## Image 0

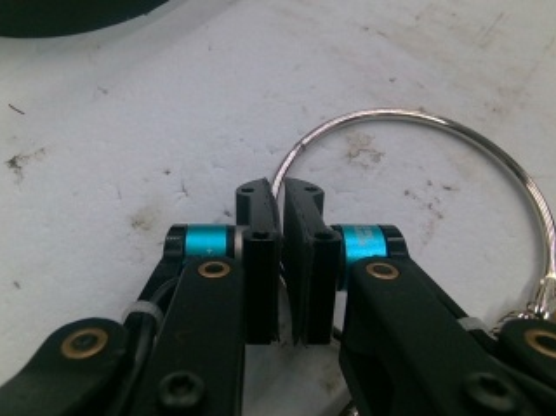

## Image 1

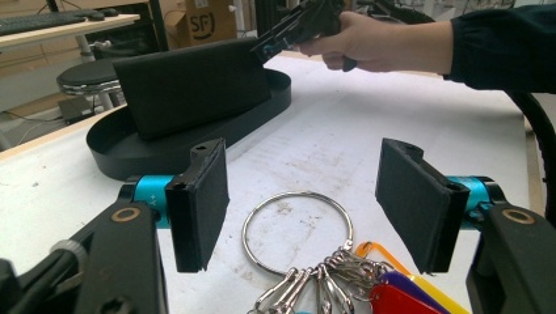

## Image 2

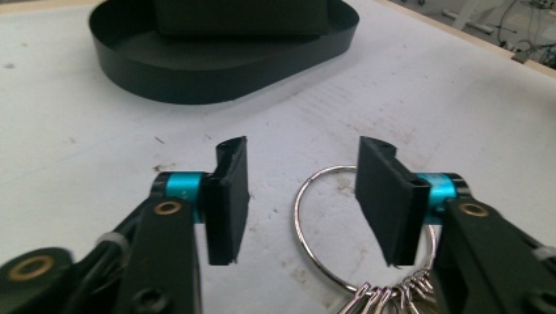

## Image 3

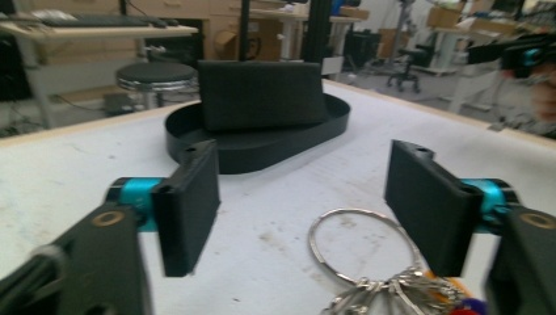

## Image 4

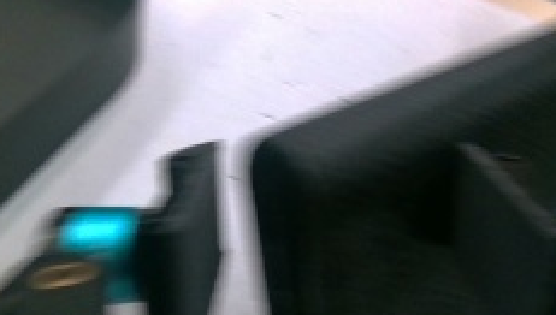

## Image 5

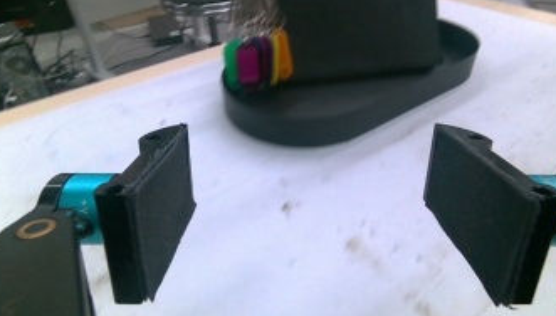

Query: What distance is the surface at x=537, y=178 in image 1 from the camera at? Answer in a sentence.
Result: The depth is 10.4 inches.
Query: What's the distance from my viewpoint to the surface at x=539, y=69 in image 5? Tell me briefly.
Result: Estimated at 15.4 inches.
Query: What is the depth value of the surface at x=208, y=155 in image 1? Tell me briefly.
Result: Estimated at 3.6 inches.
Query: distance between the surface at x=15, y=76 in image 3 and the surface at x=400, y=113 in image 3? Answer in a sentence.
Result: The distance is about 94.8 inches.
